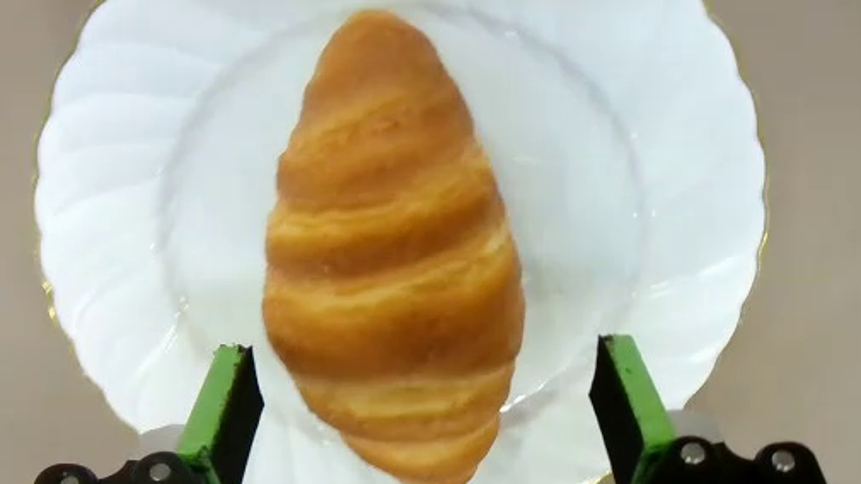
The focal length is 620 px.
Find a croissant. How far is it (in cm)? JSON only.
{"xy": [391, 249], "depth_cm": 13.8}
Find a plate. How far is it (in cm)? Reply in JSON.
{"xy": [652, 74], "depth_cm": 15.5}
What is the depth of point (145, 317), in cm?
17.9
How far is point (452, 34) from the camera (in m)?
0.15
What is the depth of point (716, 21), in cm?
16.3
